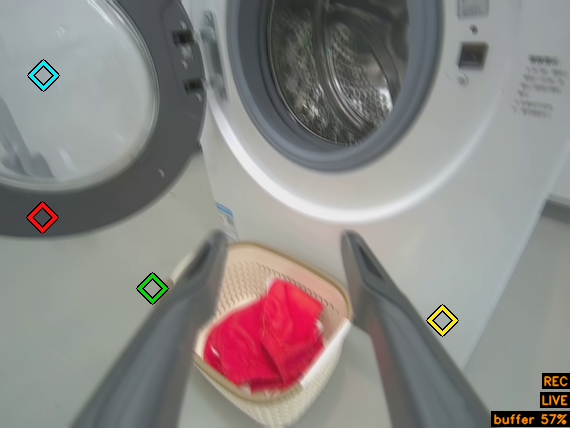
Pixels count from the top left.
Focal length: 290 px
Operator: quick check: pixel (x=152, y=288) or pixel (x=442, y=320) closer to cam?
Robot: When pixel (x=152, y=288) and pixel (x=442, y=320) are compared by distance to the camera, the closer is pixel (x=442, y=320).
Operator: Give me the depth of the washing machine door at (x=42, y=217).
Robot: Seen from the camera, the washing machine door at (x=42, y=217) lies at a depth of 37.7 cm.
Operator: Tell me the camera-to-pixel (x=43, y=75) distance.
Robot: Relative to the camera, pixel (x=43, y=75) sits at a depth of 33.5 cm.
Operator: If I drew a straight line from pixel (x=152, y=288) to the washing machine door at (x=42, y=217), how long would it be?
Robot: The vector from pixel (x=152, y=288) to the washing machine door at (x=42, y=217) has a length of 32.2 cm.
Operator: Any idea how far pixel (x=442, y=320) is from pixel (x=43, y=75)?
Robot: The Euclidean distance from pixel (x=442, y=320) to pixel (x=43, y=75) measures 59.0 cm.
